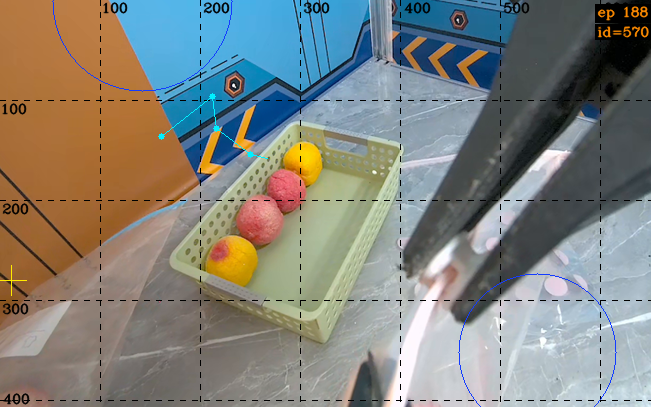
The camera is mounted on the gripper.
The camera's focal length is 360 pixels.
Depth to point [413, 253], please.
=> ~7.9 centimeters
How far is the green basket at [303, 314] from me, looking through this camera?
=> ~39.6 centimeters
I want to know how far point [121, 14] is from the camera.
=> ~52.8 centimeters
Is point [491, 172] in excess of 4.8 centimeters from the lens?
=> Yes
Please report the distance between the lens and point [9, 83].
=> ~47.6 centimeters
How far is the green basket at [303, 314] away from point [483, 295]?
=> ~34.1 centimeters
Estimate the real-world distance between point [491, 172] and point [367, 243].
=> ~44.0 centimeters
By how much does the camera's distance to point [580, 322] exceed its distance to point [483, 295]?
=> ~33.9 centimeters
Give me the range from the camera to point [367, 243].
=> ~50.5 centimeters
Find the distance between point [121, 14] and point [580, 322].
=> ~71.1 centimeters
